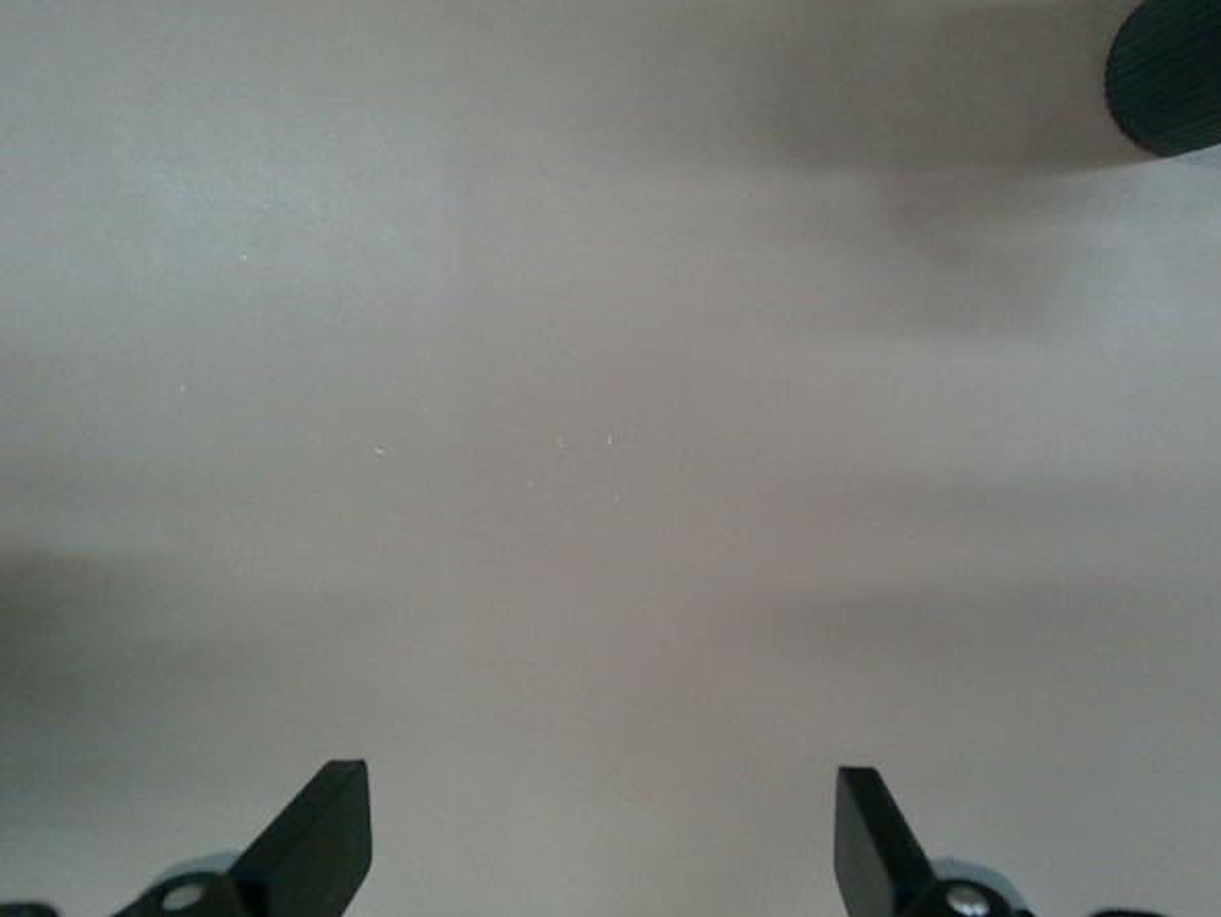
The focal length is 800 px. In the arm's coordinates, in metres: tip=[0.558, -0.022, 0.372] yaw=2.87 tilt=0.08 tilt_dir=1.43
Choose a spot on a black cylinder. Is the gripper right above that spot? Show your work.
Black cylinder: at (1203, 72)
Going straight down, the gripper lands at: (634, 475)
Error right in the image ~ 0.286 m
Error up in the image ~ 0.218 m
Image right, in the arm's axes = (cos(yaw), sin(yaw)) = (cos(2.87), sin(2.87)) = (-0.963, 0.268)
Image up, in the arm's axes = (-sin(yaw), cos(yaw)) = (-0.268, -0.963)
Move = error right * image right + error up * image up = 0.286 * (-0.963, 0.268) + 0.218 * (-0.268, -0.963) = (-0.334, -0.133) m
Target = tip + move = (0.558, -0.022) + (-0.334, -0.133) = (0.224, -0.155) m
Distance to move = sqrt((-0.334)**2 + (-0.133)**2) = 0.360 m
Lined up (within 0.02 m)? 0.360 >= 0.02, so no
